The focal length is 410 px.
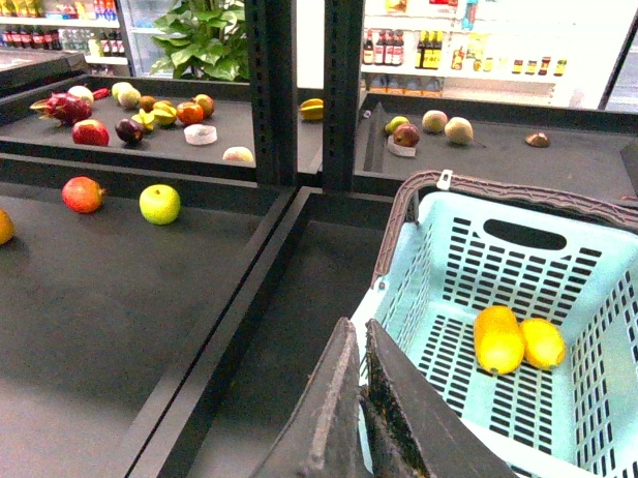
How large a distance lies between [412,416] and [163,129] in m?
1.498

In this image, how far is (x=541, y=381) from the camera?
551mm

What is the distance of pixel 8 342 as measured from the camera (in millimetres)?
613

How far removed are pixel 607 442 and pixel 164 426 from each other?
458 millimetres

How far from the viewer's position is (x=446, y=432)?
6.5 cm

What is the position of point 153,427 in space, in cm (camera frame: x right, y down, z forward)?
(-17.8, 20.3, 43.8)

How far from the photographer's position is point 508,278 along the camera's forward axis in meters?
0.607

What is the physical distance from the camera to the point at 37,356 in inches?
23.31

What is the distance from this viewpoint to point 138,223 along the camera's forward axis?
0.895m

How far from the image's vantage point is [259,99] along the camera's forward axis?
2.662 feet

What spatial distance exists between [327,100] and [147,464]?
0.652 meters

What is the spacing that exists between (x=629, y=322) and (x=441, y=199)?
0.266m

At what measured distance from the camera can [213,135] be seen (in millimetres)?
1305

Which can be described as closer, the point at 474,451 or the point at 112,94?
the point at 474,451

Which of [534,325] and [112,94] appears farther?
[112,94]

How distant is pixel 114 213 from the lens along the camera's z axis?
0.933 m

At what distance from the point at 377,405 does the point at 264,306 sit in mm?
590

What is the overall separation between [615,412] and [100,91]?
76.47 inches

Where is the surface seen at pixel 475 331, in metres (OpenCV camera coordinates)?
(0.225, 0.133, 0.590)

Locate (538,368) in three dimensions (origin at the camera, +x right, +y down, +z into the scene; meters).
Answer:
(0.304, 0.180, 0.566)

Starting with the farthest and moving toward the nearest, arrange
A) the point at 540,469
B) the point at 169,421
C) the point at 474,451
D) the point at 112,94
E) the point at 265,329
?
the point at 112,94 → the point at 265,329 → the point at 169,421 → the point at 540,469 → the point at 474,451

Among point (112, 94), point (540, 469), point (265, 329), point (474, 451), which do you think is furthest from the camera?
point (112, 94)

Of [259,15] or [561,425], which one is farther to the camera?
[259,15]
